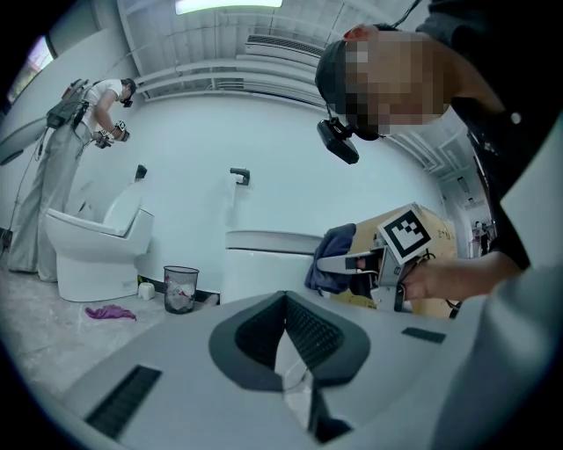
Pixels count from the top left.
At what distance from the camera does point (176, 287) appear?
~62.6 centimetres
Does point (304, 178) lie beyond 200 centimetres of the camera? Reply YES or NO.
NO
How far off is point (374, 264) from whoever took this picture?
~18.2 centimetres
